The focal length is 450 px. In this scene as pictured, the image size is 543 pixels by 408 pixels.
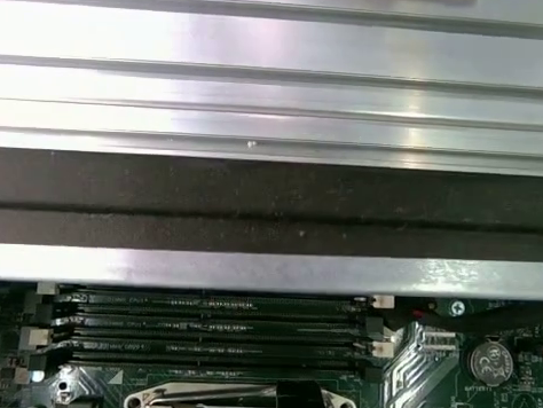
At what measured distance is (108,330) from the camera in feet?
0.662

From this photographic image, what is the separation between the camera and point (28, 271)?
0.063 m

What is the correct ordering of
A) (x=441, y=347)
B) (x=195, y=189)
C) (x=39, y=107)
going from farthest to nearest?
(x=39, y=107) > (x=441, y=347) > (x=195, y=189)

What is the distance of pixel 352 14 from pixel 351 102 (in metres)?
0.052

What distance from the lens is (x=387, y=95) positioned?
255 millimetres

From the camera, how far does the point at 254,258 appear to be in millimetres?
64

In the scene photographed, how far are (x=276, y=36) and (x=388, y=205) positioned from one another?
213 millimetres

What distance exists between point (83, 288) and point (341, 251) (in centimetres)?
17.0

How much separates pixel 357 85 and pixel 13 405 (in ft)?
0.758

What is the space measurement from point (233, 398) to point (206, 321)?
3.5 cm

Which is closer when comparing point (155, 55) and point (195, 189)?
point (195, 189)

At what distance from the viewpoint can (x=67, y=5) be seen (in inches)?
9.93

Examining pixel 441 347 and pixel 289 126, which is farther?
pixel 289 126

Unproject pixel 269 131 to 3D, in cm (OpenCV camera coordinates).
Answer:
(-0.1, -4.0, 25.1)

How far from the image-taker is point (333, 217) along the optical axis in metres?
0.064

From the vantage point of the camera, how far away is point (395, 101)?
25.5cm

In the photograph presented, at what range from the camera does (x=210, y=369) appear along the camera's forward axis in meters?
0.201

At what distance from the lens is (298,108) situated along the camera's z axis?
0.828ft

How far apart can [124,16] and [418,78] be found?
168mm

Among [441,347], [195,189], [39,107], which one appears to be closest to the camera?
[195,189]

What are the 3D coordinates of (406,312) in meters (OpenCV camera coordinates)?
(0.057, 0.046, 0.191)

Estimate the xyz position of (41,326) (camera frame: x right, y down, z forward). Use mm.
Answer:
(-96, 51, 189)

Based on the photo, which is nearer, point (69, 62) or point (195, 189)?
point (195, 189)
